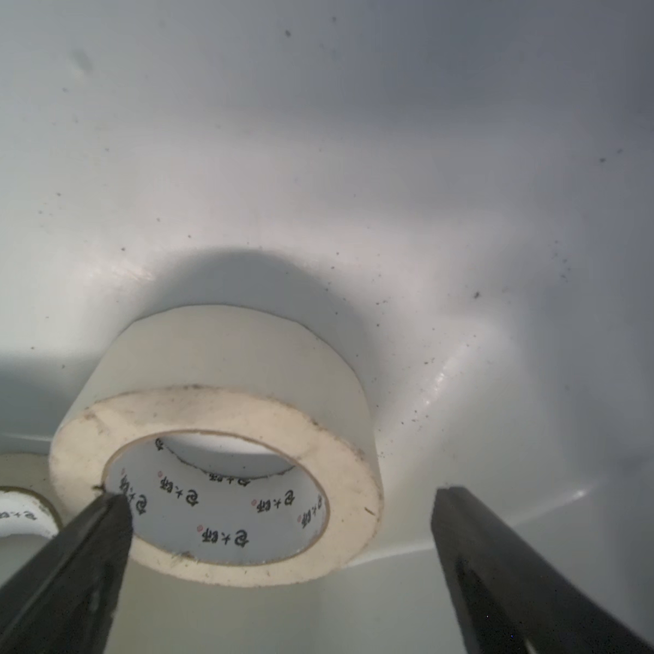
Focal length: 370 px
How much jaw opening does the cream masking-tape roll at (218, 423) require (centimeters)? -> 9.6 centimeters.
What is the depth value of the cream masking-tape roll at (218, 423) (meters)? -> 0.104 meters.
